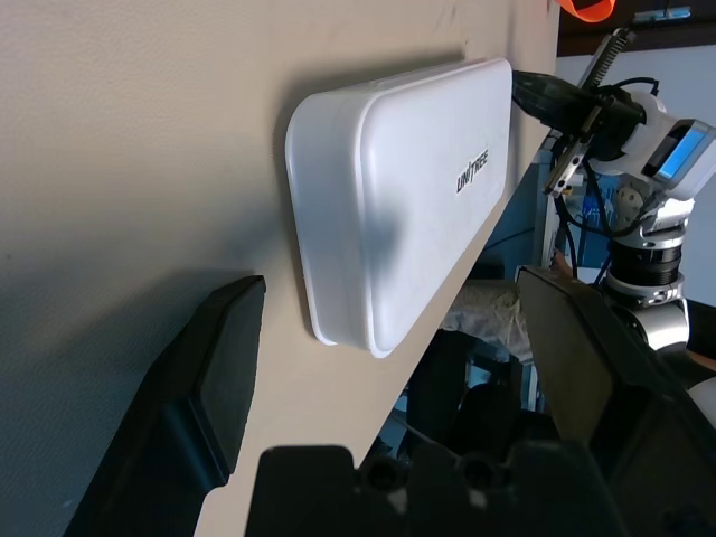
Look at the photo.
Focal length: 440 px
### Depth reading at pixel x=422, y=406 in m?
Approximately 1.82 metres

